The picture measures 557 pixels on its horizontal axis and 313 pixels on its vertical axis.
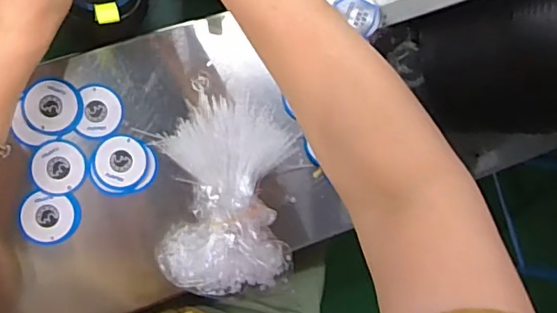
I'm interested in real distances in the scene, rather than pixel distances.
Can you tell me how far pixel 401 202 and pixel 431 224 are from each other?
0.021 metres

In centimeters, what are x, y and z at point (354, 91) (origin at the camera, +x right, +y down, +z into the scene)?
(4.4, -4.1, 33.4)

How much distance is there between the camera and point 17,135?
42.3cm

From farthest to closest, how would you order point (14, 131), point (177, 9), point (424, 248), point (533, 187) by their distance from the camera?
1. point (533, 187)
2. point (177, 9)
3. point (14, 131)
4. point (424, 248)

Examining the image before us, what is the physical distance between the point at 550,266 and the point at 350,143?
59.30 inches

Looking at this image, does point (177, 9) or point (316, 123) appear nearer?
point (316, 123)

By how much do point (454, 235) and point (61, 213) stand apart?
0.306 meters

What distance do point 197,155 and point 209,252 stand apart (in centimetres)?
8.4

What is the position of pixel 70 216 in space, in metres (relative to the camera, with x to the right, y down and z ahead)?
(-0.182, 0.052, 0.440)

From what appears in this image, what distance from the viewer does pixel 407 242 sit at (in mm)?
327

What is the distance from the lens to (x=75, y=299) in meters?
0.507

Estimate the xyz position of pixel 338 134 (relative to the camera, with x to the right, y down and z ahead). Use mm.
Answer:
(35, -15, 344)

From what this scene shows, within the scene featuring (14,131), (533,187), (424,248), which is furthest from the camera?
(533,187)

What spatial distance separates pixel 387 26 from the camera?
0.534m

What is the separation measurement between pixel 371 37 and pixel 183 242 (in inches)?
10.60

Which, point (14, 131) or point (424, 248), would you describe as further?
point (14, 131)

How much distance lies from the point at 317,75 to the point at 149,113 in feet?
0.621

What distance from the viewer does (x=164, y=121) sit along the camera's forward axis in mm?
468

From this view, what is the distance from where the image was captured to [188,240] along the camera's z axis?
1.527ft

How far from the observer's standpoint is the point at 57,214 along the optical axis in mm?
436

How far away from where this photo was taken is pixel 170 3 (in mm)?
479

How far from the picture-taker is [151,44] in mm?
461
